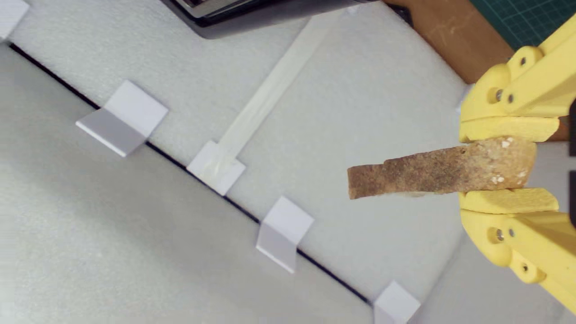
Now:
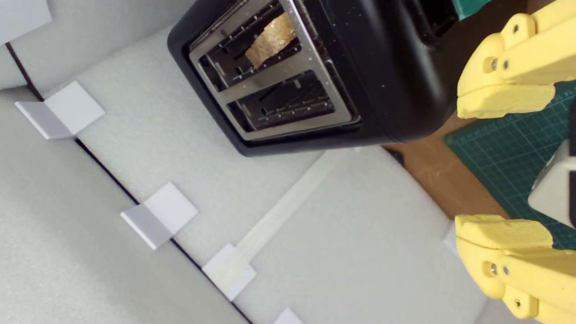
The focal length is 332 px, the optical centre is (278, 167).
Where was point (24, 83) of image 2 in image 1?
out of view
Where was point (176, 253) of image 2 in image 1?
[154, 156]
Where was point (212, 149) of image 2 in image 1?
[171, 31]
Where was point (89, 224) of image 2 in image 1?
[42, 140]
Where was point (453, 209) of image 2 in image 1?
[470, 71]
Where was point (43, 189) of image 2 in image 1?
out of view
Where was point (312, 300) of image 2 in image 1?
[305, 187]
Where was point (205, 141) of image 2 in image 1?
[160, 23]
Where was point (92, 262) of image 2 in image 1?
[52, 180]
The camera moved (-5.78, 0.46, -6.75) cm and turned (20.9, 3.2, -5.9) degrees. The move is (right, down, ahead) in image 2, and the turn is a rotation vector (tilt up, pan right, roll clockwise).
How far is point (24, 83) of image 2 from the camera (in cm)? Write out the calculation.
In image 1: out of view, so can't triangulate
Depth by eye ≈ 50.3 cm
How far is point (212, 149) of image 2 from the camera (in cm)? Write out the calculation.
In image 1: (171, 31)
Lens distortion: small
With the camera's turn undone = (171, 31) rotated by (-20.9, -3.2, 5.9) degrees = (167, 147)
Parallax in x = 167 − 212 = -45 px
Pixels from centre = 167 − 278 = -111 px
Depth = (focal length × move right − pixels from centre × move ahead) ÷ parallax = (332 × (-5.78) − (-111) × (-6.75)) ÷ (-45) = (-1918.96 − 749.25) ÷ (-45) = -2668.21 ÷ (-45) = 59.3 cm
